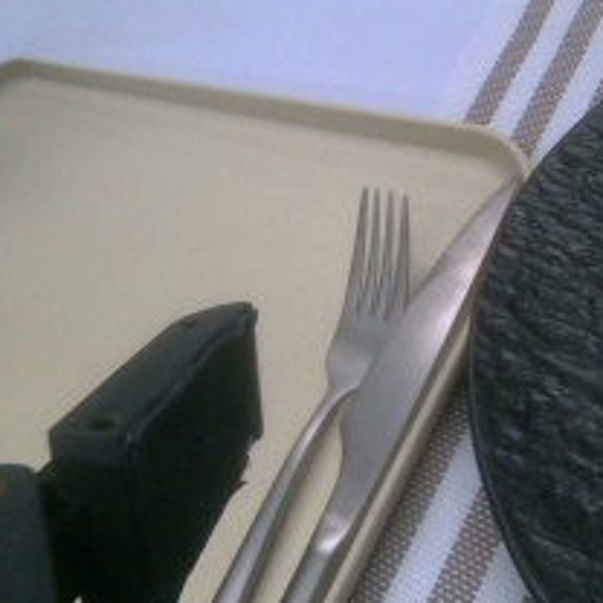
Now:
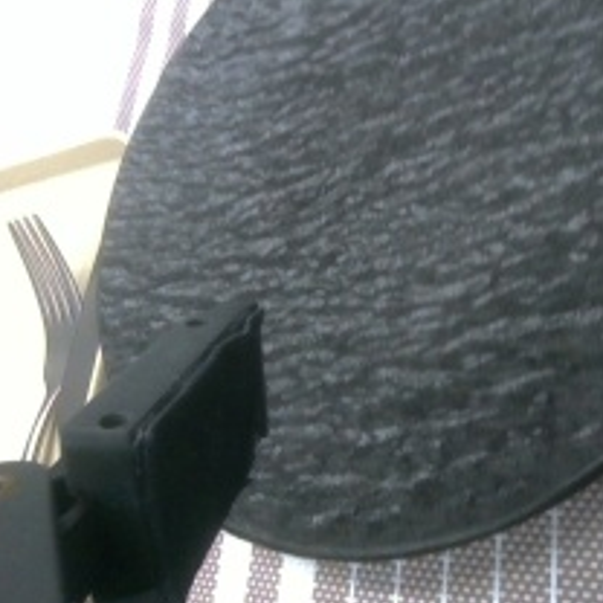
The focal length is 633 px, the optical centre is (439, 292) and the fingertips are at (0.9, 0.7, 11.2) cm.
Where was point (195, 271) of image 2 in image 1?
[592, 349]
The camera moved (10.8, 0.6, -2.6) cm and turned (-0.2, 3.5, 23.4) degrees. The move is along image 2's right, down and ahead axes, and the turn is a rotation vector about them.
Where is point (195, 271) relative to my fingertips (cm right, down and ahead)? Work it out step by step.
In image 1: (592, 349)
Lens distortion: small
Without the rotation = (592, 349) rotated by (0.2, -3.5, -23.4) degrees = (562, 289)
Shift in x = 562 - 195 = 367 px
Pixels from centre = 562 - 439 = 123 px
Depth = (focal length * move right - pixels from centre * move ahead) / shift = (633 * 10.8 - 123 * (-2.6)) / 367 = (6836.4 - (-319.8)) / 367 = 7156.2 / 367 = 19.5 cm
Right of the camera = (x - centre x) * depth / focal length = (195 - 439) * 19.5 / 633 = -7.5 cm
Down from the camera = (y - centre y) * depth / focal length = (271 - 292) * 19.5 / 633 = -0.6 cm
Offset = (right, down, depth) - fingertips = (-7.5, -0.6, 19.5) - (0.9, 0.7, 11.2) = (-8.4, -1.3, 8.3) cm
Between the fingers? no
